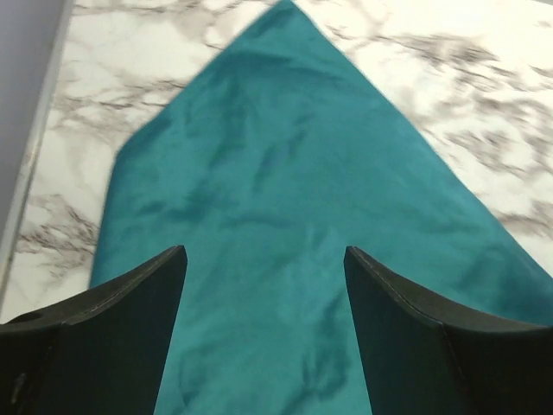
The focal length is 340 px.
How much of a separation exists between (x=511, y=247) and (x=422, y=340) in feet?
1.164

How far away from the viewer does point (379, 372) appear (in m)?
0.099

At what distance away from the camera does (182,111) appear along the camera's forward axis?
337 mm

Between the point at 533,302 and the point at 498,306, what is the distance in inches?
1.50

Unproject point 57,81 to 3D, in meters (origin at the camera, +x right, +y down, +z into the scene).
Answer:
(-0.220, -0.129, 0.332)

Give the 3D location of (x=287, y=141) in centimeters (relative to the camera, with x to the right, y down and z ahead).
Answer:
(0.9, -7.1, 34.0)

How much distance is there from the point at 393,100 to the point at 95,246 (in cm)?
33.5

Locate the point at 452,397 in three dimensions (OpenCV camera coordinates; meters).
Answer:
(0.032, 0.034, 0.062)

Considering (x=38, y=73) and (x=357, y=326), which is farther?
(x=38, y=73)

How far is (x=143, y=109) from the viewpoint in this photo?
1.100ft

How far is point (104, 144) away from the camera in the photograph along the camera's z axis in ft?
1.092

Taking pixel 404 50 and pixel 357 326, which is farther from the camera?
pixel 404 50

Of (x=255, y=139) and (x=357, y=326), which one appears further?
(x=255, y=139)

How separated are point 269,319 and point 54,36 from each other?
1.170ft

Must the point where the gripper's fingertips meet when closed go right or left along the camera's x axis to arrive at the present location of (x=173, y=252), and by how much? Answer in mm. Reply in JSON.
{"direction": "left", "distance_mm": 36}

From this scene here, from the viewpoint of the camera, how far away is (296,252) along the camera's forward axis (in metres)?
0.341

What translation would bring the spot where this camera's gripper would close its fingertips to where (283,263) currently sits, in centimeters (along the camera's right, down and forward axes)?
(1.1, 3.3, 19.1)

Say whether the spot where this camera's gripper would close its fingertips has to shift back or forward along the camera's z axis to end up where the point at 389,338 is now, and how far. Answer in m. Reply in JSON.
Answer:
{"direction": "back", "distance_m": 0.059}

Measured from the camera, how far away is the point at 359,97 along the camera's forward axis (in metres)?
0.345

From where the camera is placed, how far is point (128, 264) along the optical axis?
0.332 meters

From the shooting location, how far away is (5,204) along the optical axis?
12.85 inches

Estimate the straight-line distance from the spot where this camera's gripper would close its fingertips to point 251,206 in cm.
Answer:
19.3

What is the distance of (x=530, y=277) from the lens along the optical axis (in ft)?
1.155

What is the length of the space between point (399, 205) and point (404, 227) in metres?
0.024

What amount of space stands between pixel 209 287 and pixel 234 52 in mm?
238
